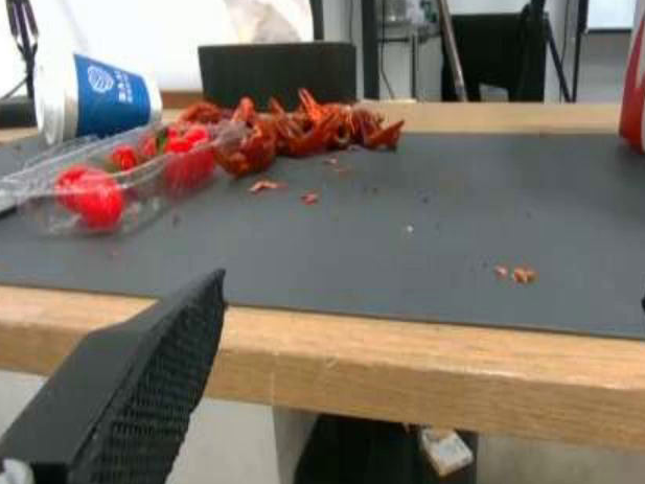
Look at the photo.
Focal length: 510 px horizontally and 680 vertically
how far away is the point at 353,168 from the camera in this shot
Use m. around 0.47 metres
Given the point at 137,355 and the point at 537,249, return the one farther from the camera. the point at 537,249
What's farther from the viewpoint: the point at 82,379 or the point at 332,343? the point at 332,343
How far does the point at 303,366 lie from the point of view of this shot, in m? around 0.22 metres
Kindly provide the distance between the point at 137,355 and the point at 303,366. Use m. around 0.14 metres
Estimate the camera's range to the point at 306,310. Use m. around 0.25 metres
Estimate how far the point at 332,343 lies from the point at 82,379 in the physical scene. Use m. around 0.15 metres
